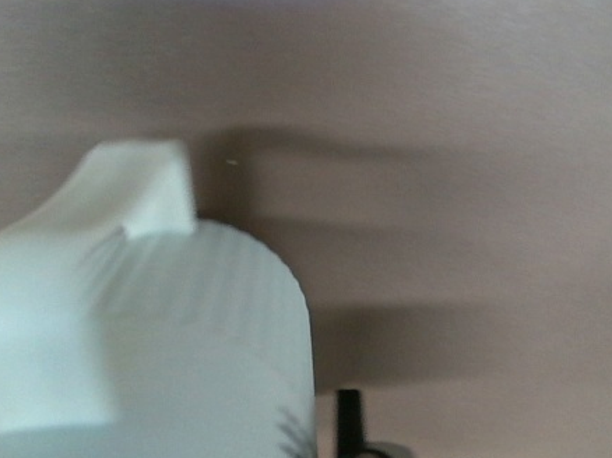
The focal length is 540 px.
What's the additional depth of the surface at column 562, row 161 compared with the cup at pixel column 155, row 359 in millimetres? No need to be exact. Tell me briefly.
Roughly 48 mm.
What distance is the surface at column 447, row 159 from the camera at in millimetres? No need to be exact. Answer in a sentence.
The camera is 151 mm from the surface at column 447, row 159.
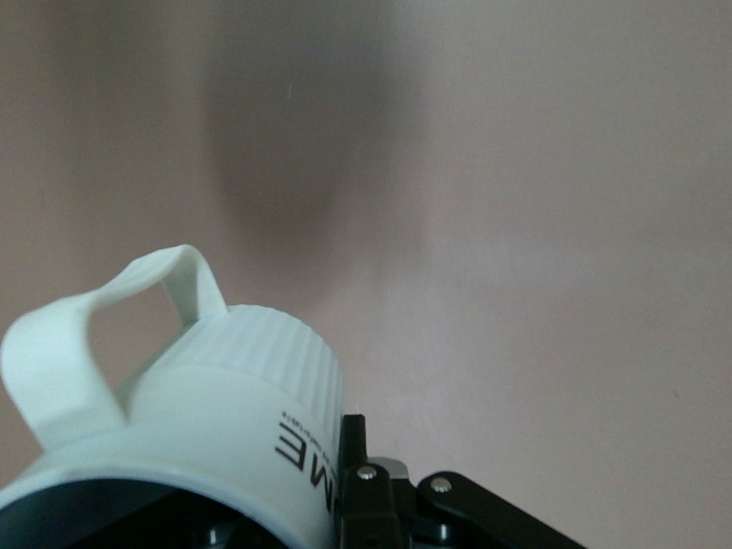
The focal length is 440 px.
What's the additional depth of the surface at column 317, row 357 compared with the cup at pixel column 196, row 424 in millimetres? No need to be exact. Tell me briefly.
Roughly 52 mm.
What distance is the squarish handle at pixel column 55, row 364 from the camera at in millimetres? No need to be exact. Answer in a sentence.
The camera is 97 mm from the squarish handle at pixel column 55, row 364.
